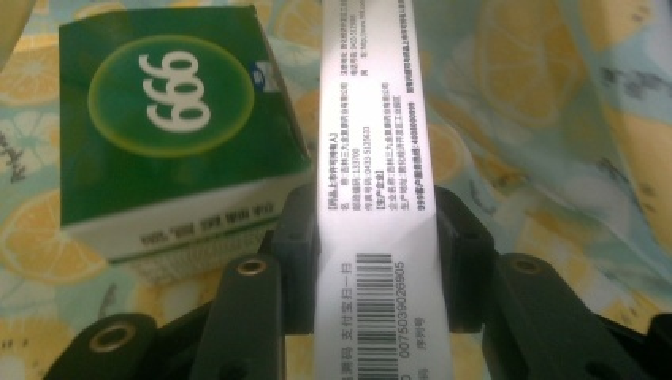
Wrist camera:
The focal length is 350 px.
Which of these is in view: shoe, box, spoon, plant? Box
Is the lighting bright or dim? Dim
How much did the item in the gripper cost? I can't tell its price from the photo.
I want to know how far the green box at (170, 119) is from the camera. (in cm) Relative to the camera, the green box at (170, 119) sits at a depth of 11.6 centimeters.
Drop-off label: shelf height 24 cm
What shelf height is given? The shelf height given is 24 cm.
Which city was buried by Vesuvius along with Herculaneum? Pompeii was buried along with Herculaneum in AD 79.
